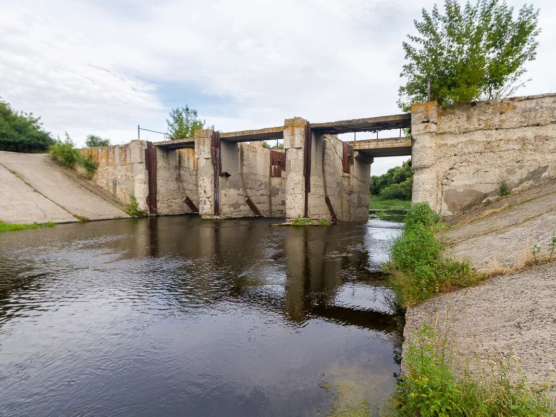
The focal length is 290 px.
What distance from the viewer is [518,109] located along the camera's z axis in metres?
8.32

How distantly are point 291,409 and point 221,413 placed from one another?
1.76 feet

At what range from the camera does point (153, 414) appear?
7.43 ft

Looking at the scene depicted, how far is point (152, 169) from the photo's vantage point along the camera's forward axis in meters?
19.2

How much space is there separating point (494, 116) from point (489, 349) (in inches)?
352

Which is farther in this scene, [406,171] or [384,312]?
[406,171]

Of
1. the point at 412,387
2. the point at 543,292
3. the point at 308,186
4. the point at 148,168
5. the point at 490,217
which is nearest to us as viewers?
the point at 412,387

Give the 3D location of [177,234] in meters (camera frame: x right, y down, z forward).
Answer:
(-3.85, 1.00, 11.51)

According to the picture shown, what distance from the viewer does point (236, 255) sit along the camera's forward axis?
7.66 meters

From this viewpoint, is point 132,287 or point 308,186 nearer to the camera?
point 132,287

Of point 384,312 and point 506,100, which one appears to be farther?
point 506,100

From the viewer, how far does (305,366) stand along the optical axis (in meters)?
2.82

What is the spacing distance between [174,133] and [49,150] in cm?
1199

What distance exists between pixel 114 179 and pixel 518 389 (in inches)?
873

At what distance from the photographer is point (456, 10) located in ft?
33.1

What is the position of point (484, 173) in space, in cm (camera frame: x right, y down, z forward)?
(642, -108, 881)

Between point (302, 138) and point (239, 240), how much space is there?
6.39 metres

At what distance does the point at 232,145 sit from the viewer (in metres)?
17.8

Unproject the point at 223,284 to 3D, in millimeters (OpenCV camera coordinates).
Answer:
(-965, 1358, 5260)

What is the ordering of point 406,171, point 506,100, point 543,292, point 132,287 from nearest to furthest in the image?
point 543,292 < point 132,287 < point 506,100 < point 406,171

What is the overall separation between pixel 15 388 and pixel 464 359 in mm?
3743

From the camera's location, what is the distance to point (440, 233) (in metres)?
6.98

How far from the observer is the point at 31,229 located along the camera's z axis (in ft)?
40.1
